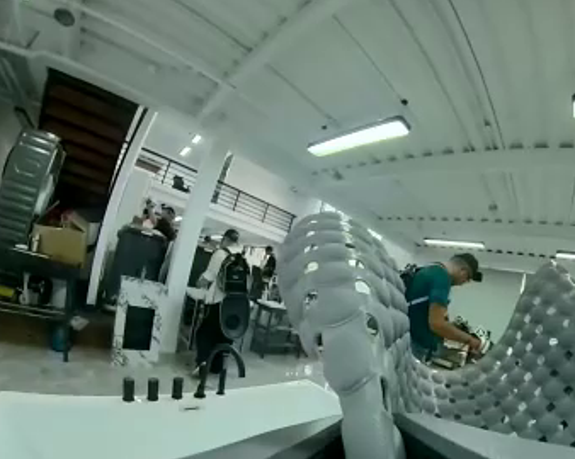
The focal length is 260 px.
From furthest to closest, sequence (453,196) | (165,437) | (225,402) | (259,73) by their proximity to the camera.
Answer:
(453,196) → (259,73) → (225,402) → (165,437)

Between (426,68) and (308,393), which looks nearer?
(308,393)

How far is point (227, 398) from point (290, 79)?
8.296ft

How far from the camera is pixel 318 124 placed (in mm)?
2943

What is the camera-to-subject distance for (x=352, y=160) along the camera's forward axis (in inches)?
134.67

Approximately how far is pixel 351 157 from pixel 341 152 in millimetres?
152

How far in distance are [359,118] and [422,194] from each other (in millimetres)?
1693

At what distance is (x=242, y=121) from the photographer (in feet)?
11.08

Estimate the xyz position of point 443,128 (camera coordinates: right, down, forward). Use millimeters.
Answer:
(1392, -1046, 2148)

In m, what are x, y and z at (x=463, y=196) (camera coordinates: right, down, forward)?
(2.372, -0.577, 3.058)

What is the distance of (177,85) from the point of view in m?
2.93

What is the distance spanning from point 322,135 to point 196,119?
4.965ft

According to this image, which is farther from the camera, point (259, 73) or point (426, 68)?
point (259, 73)

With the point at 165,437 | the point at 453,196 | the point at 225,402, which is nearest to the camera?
the point at 165,437

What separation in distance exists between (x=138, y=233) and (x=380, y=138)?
9.174 ft

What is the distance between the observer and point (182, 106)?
10.246ft

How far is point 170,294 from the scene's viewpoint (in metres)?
2.99

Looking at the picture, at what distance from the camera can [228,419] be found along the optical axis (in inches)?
35.01

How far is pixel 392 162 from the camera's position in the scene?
301.6 centimetres

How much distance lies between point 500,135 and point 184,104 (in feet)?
11.14

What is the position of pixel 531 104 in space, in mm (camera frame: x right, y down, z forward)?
(1723, -1108, 1365)

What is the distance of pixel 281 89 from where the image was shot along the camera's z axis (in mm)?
2558

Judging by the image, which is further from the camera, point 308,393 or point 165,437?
point 308,393
